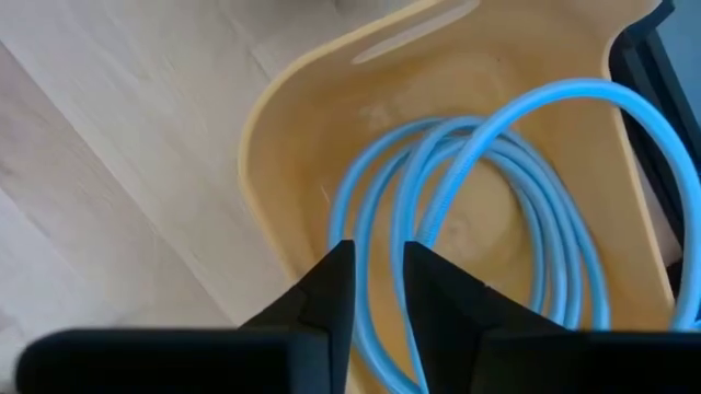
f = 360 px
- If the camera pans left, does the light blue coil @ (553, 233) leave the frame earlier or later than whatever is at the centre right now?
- Earlier
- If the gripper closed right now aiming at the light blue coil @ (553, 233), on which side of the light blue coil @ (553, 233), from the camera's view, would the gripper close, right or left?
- Left
